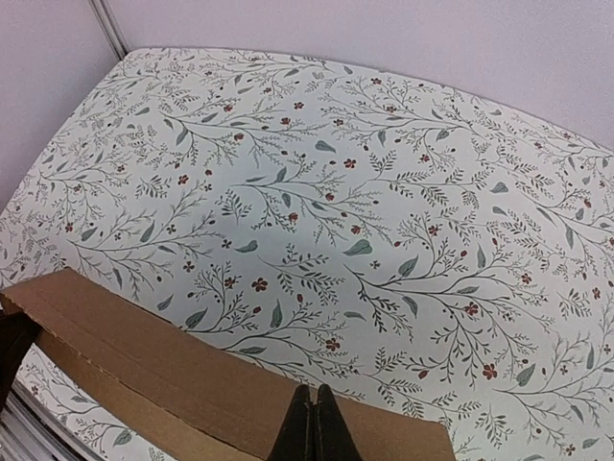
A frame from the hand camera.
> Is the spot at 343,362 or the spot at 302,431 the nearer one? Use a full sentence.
Checking the spot at 343,362 against the spot at 302,431, the one with less depth is the spot at 302,431.
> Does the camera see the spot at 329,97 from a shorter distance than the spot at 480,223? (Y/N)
N
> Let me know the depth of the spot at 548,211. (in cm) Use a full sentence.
The distance from the camera to the spot at 548,211 is 38.3 cm.
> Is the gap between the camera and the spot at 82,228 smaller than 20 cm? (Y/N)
N
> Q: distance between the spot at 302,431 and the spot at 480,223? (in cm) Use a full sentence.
The straight-line distance between the spot at 302,431 and the spot at 480,223 is 38.9 cm.
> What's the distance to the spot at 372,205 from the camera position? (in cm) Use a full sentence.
The depth at the spot at 372,205 is 40.4 cm.
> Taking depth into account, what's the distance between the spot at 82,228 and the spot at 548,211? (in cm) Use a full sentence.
The spot at 82,228 and the spot at 548,211 sit about 68.8 cm from each other.
